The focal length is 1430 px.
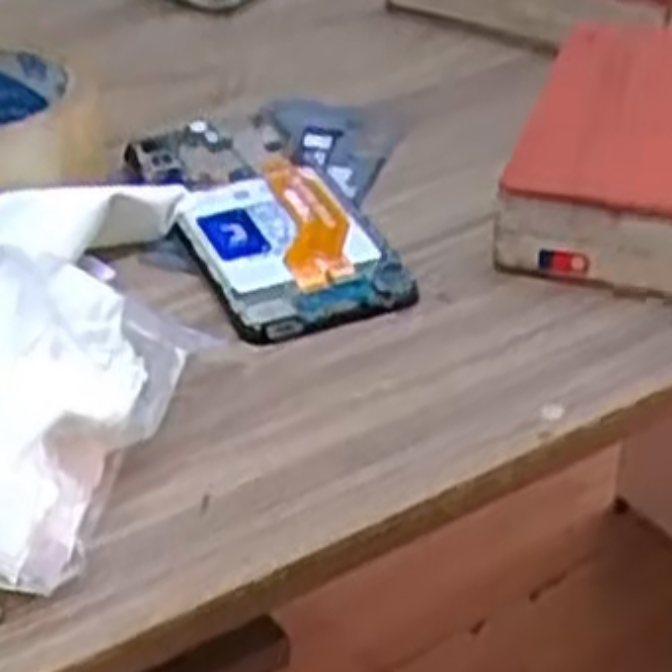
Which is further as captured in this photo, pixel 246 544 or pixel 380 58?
pixel 380 58

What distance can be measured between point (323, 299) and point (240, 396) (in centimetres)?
6.0

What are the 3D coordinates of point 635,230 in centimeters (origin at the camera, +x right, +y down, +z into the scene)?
(11.3, -3.9, 54.7)

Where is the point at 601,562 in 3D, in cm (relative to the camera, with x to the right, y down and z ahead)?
(27.6, 23.5, 147.8)

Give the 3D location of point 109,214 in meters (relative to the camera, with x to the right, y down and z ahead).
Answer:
(-0.090, -0.048, 0.575)

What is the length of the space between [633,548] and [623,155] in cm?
95.7

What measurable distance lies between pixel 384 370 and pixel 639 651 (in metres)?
0.938

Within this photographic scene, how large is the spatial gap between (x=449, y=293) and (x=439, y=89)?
18.4cm

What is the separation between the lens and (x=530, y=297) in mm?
542

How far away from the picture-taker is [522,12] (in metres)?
0.729

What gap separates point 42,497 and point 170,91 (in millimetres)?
354

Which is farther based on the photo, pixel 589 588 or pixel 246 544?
pixel 589 588

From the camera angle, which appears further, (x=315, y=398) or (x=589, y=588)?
(x=589, y=588)

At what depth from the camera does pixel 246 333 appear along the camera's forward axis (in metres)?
0.537

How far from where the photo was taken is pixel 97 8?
2.703 ft

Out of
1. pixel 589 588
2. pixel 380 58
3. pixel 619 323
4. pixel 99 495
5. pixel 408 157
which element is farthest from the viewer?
pixel 589 588

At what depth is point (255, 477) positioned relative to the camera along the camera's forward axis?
0.470 meters

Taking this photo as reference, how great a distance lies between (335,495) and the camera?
0.463 metres

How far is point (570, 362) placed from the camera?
0.515m

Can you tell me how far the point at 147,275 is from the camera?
57.8 cm

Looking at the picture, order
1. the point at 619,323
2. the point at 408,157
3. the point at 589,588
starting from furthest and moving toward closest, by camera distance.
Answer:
1. the point at 589,588
2. the point at 408,157
3. the point at 619,323

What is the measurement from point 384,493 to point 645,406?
10.4 centimetres

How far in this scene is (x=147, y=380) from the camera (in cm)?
46.8
